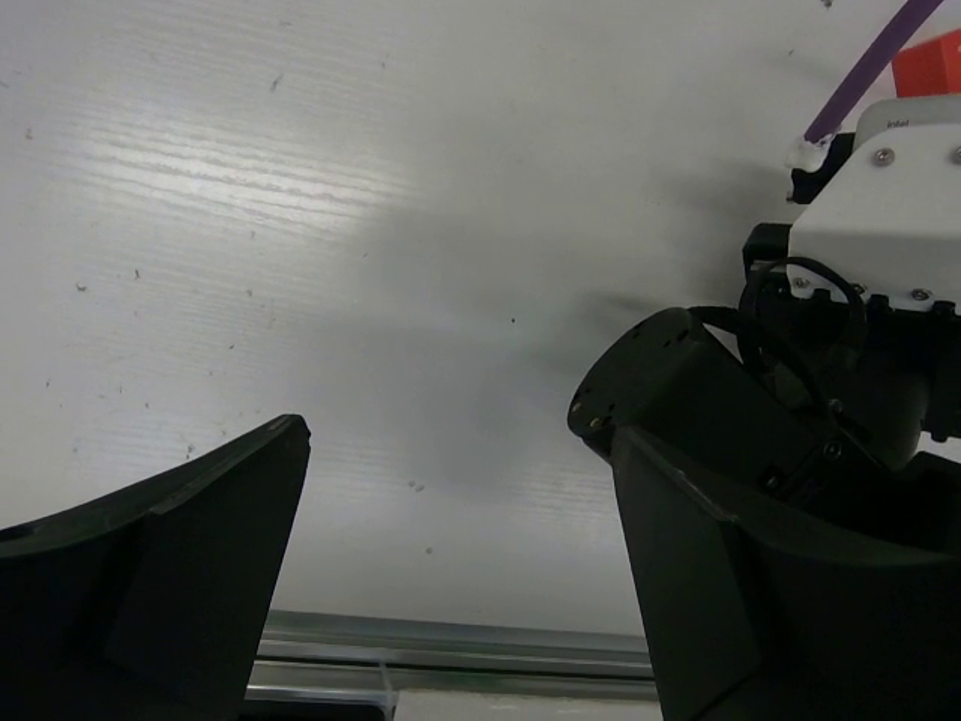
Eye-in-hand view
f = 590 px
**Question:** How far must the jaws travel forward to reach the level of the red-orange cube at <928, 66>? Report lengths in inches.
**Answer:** The red-orange cube at <928, 66>: 9.1 inches.

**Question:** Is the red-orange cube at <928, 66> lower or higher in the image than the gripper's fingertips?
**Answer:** In the image, the red-orange cube at <928, 66> appears higher than the gripper's fingertips.

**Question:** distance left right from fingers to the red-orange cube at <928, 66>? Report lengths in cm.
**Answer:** From here, 23.5 centimetres to the right.

